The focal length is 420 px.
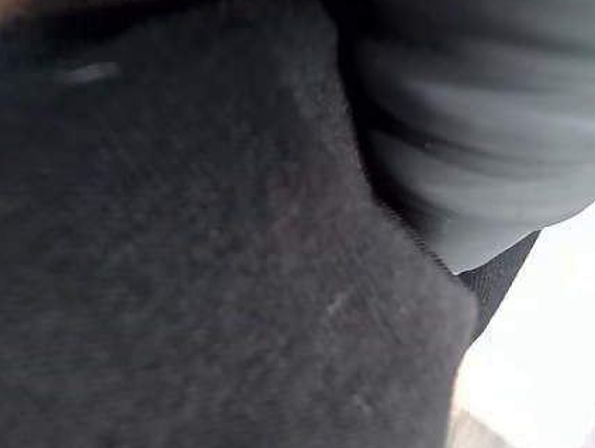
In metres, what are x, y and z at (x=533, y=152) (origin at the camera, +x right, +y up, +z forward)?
(0.034, 0.010, 0.064)

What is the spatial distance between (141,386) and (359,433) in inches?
1.18

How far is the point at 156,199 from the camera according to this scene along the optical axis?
56 mm

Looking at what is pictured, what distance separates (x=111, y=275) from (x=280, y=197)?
25 mm

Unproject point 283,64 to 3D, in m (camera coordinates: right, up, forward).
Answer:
(-0.002, 0.024, 0.064)

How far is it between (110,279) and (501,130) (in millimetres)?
56

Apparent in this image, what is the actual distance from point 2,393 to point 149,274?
20mm

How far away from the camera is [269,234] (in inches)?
2.37

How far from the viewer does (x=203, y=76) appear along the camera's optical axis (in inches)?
2.38

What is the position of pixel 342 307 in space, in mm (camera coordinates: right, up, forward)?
(7, -12, 62)

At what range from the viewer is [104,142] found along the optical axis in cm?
5.5

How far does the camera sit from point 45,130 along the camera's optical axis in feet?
0.175

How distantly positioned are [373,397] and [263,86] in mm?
48

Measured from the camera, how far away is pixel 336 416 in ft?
0.186

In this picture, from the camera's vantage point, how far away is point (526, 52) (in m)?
0.056

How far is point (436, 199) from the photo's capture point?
0.067 m

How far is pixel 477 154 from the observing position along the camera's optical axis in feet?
0.210

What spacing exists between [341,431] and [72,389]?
1.34 inches
